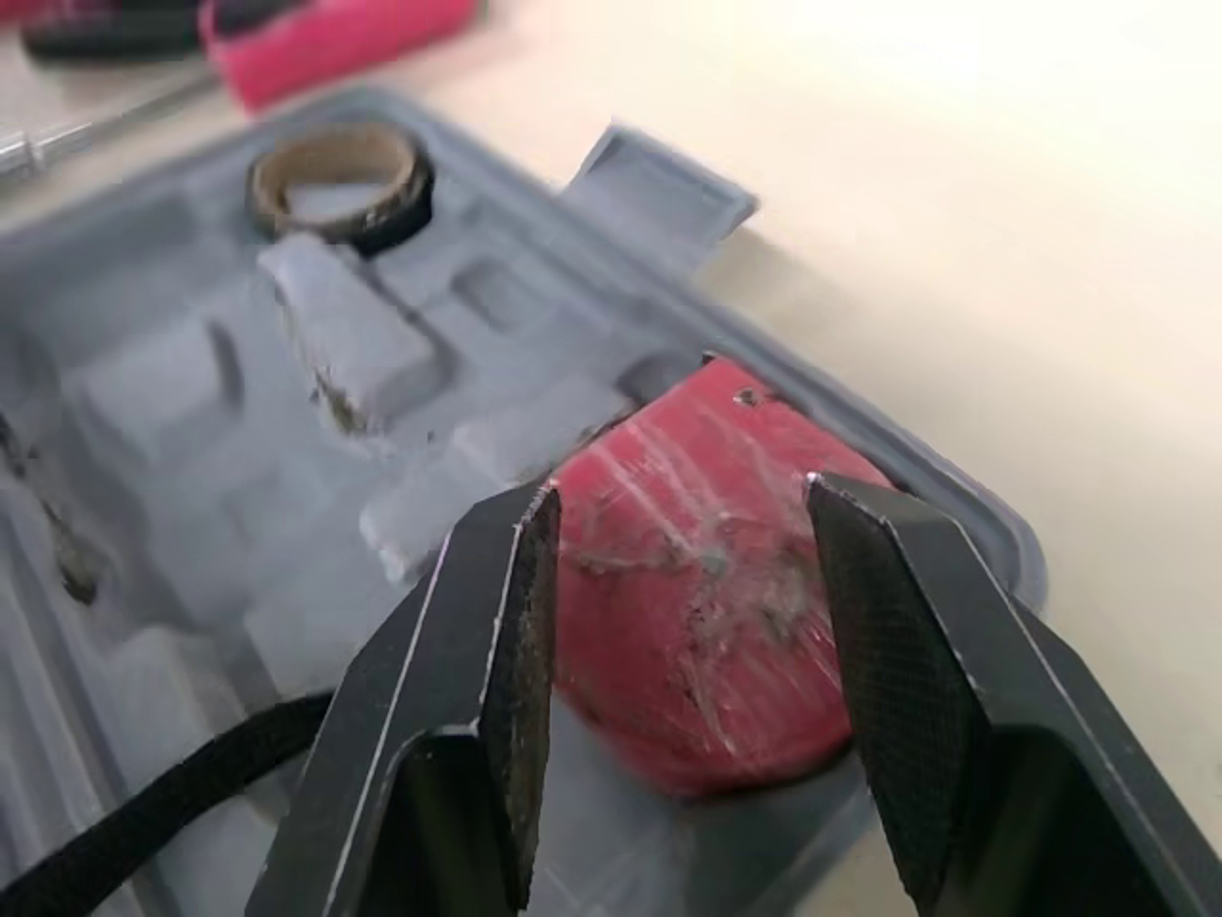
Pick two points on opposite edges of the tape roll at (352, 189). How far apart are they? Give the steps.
Actual size: about 4.5 cm
Edge pixels: (245, 189), (432, 189)
Size in pixels = 432 - 245 = 187 px
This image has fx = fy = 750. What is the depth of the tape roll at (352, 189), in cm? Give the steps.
Distance from the camera = focal length * actual size / size in pixels = 750 * 4.5 / 187 = 18.0 cm
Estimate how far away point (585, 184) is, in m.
0.165
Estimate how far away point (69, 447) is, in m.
0.140
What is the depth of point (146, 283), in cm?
17.5
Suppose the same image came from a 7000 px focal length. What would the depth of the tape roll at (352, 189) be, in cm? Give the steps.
Distance from the camera = focal length * actual size / size in pixels = 7000 * 4.5 / 187 = 168.4 cm
